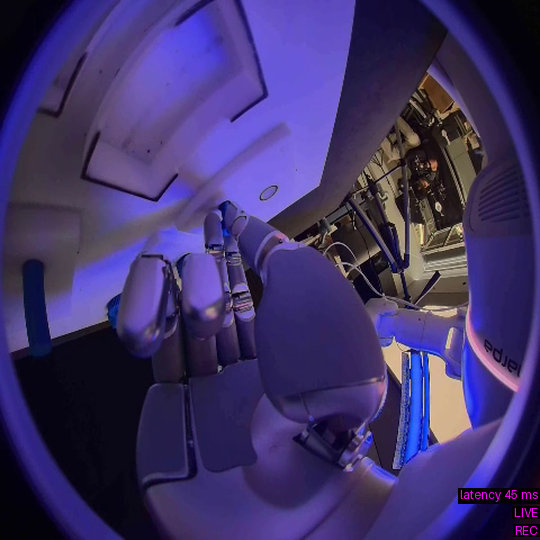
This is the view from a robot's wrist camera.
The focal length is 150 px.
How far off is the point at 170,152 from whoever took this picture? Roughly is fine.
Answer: 5 cm.
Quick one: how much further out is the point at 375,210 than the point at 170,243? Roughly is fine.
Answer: 48 cm.
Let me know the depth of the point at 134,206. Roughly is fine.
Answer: 7 cm.
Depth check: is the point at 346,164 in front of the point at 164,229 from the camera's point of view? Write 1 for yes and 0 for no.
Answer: 0
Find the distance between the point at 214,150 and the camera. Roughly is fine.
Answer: 8 cm.
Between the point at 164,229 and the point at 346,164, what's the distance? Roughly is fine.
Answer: 28 cm.
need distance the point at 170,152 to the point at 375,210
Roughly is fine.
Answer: 83 cm.
